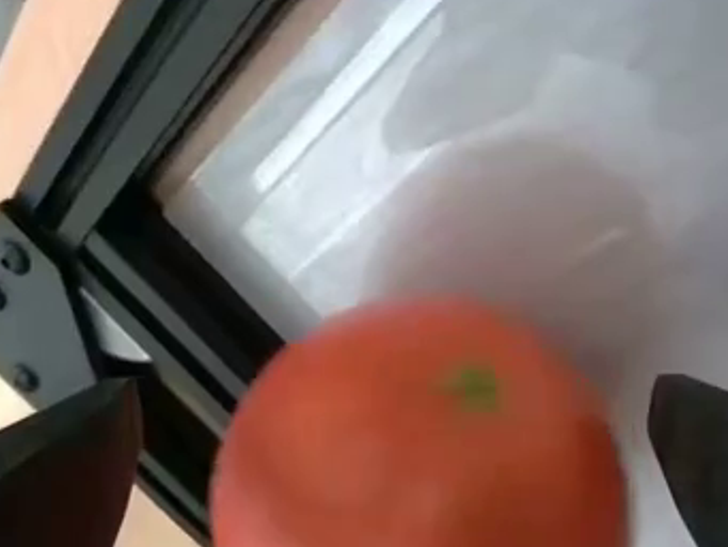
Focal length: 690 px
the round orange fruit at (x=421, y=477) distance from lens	9.7 cm
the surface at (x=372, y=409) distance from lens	10.3 cm
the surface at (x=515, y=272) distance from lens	14.2 cm
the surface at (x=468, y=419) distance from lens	10.2 cm
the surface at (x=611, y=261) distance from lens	13.2 cm
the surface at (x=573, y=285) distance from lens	13.8 cm
